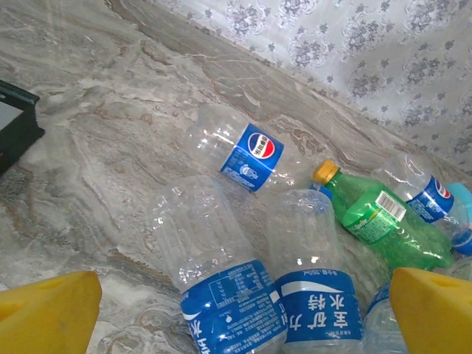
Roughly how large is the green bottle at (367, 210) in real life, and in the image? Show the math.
Physical span ≈ 15.4 cm
Edges: (317, 169), (436, 266)
Apparent span = sqrt((436 - 317)^2 + (266 - 169)^2) = 154 px
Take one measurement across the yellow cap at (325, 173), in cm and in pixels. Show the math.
Physical span ≈ 1.9 cm
Edges: (318, 166), (331, 179)
Apparent span = sqrt((331 - 318)^2 + (179 - 166)^2) = 18 px
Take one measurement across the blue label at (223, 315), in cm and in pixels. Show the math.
Physical span ≈ 5.9 cm
Edges: (190, 330), (277, 293)
Apparent span = sqrt((277 - 190)^2 + (330 - 293)^2) = 95 px
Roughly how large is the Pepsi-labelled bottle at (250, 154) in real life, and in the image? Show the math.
Physical span ≈ 12.4 cm
Edges: (195, 124), (308, 186)
Apparent span = sqrt((308 - 195)^2 + (186 - 124)^2) = 129 px
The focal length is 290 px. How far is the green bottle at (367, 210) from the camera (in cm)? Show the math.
Depth = focal length * physical span / apparent span = 290 * 15.4 / 154 = 29.0 cm
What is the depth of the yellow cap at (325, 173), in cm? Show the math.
Depth = focal length * physical span / apparent span = 290 * 1.9 / 18 = 30.6 cm
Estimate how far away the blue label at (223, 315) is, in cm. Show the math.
Depth = focal length * physical span / apparent span = 290 * 5.9 / 95 = 18.0 cm
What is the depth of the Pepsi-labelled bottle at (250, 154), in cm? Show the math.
Depth = focal length * physical span / apparent span = 290 * 12.4 / 129 = 27.9 cm
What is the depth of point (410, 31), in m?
0.42
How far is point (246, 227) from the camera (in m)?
0.28
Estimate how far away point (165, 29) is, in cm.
42.1
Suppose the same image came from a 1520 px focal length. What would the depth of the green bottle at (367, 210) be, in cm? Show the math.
Depth = focal length * physical span / apparent span = 1520 * 15.4 / 154 = 152.0 cm
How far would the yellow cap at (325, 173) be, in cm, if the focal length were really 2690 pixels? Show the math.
Depth = focal length * physical span / apparent span = 2690 * 1.9 / 18 = 283.9 cm
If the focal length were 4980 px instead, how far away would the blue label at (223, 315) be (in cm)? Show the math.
Depth = focal length * physical span / apparent span = 4980 * 5.9 / 95 = 309.3 cm
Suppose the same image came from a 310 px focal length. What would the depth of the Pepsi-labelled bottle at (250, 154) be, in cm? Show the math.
Depth = focal length * physical span / apparent span = 310 * 12.4 / 129 = 29.8 cm
